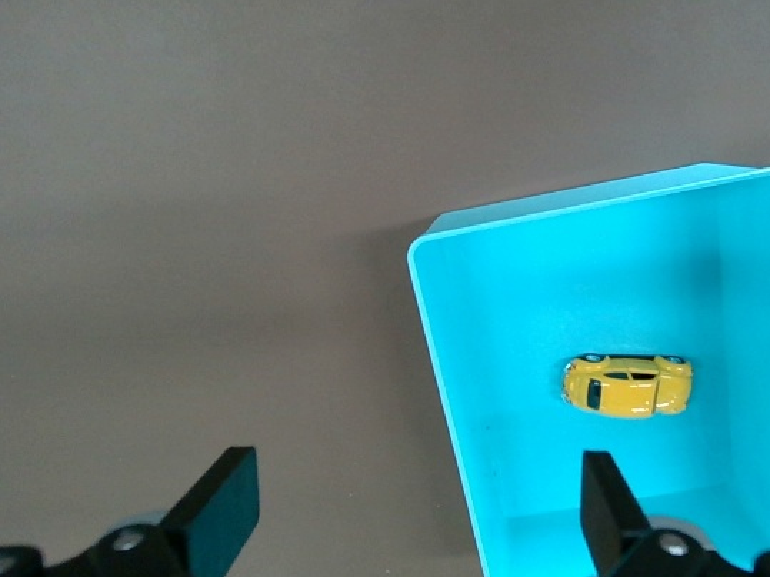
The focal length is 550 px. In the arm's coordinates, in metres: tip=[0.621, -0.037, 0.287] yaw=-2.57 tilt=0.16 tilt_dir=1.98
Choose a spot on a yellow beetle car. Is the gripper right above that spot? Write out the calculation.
Yellow beetle car: at (633, 387)
Going straight down, the gripper lands at: (451, 240)
Error right in the image ≈ 0.143 m
Error up in the image ≈ -0.116 m
Image right, in the arm's axes = (cos(yaw), sin(yaw)) = (cos(-2.57), sin(-2.57)) = (-0.841, -0.541)
Image up, in the arm's axes = (-sin(yaw), cos(yaw)) = (0.541, -0.841)
Move = error right · image right + error up · image up = 0.143 · (-0.841, -0.541) + (-0.116) · (0.541, -0.841) = (-0.183, 0.020) m
Goal = tip + move = (0.621, -0.037) + (-0.183, 0.020) = (0.438, -0.017) m
Length of the move = √((-0.183)² + 0.020²) = 0.184 m
Lined up (within 0.02 m)? 0.184 ≥ 0.02, so no
